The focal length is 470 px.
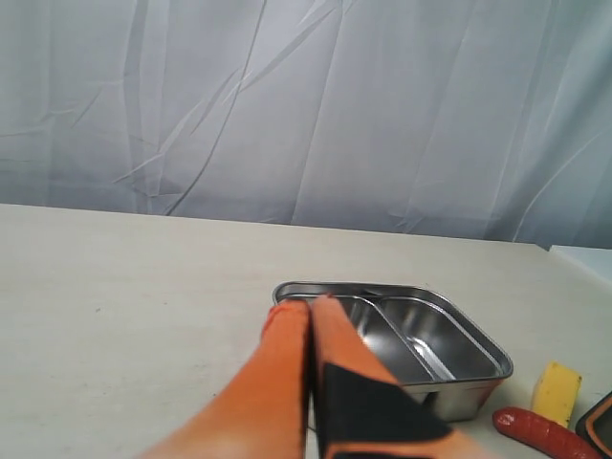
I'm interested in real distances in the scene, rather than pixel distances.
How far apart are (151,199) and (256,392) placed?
2.342ft

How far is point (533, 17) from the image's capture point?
83.2 centimetres

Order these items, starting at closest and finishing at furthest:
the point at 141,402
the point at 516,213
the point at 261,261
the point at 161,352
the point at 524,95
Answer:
the point at 141,402, the point at 161,352, the point at 261,261, the point at 524,95, the point at 516,213

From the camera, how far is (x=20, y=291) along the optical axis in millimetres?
448

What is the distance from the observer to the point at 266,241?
0.691 meters

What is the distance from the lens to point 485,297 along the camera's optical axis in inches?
27.70

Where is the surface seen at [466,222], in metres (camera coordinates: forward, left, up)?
(0.980, -0.335, -0.030)

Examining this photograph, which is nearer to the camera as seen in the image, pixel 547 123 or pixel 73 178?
pixel 73 178

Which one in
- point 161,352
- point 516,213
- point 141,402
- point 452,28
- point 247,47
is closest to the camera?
point 141,402

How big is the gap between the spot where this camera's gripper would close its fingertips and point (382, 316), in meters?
0.388

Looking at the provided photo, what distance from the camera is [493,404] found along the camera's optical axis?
0.474 meters

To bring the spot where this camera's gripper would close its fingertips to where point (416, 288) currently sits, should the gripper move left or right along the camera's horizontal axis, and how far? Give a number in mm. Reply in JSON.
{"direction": "right", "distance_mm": 125}

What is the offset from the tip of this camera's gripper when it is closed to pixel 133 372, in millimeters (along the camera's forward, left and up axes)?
(272, 143, -104)

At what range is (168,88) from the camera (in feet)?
2.275

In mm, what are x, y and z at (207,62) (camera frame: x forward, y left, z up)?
(698, 144, 214)

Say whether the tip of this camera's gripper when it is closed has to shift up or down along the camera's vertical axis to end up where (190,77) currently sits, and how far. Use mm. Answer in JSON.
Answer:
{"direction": "up", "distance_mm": 224}

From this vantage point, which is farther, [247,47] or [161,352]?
[247,47]

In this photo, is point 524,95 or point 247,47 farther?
point 524,95

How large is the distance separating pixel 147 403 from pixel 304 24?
57.0 centimetres

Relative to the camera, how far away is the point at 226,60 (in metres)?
0.706

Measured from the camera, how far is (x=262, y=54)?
72.0 cm

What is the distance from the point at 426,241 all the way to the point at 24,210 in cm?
64.2

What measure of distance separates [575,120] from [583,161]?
0.360 feet

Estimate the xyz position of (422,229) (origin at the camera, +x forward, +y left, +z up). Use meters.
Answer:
(0.950, -0.236, -0.045)

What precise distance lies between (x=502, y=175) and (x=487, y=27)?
0.978 ft

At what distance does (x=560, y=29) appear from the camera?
2.819 ft

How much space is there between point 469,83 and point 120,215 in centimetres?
62.6
